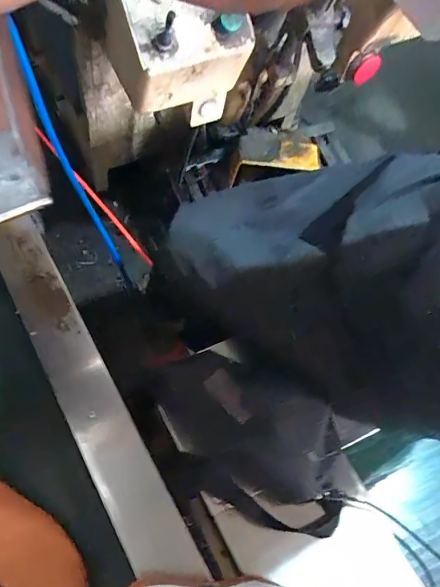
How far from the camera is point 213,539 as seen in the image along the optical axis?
0.55m

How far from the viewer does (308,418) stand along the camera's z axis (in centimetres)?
59.9

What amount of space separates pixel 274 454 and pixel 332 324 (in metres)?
0.19

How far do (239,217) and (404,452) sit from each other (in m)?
0.44

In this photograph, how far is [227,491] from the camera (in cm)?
56.8

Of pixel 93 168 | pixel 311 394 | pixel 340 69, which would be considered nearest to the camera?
pixel 311 394

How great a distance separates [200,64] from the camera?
3.007 feet

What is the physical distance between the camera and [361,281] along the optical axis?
0.62 meters

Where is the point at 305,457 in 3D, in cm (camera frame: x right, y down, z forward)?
(11.1, 21.9, 57.5)

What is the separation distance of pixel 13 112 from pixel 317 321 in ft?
1.55

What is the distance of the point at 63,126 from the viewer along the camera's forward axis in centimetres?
138.4

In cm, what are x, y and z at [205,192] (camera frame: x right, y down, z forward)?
(-6.0, -30.9, 149.9)

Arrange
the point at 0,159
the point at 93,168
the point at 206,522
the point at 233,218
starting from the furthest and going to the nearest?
the point at 93,168
the point at 233,218
the point at 206,522
the point at 0,159

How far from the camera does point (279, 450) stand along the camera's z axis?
585 mm

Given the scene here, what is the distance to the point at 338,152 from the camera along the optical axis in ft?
5.78

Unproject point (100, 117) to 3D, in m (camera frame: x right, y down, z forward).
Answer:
(-0.377, -0.522, 1.409)

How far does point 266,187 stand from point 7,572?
74.4 cm

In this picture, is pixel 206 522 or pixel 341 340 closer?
pixel 206 522

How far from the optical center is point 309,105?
185.6 centimetres

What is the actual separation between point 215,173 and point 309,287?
0.93 meters

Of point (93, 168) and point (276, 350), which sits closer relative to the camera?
point (276, 350)

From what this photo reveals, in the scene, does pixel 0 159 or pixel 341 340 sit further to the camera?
pixel 341 340

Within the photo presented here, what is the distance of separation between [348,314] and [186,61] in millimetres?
576
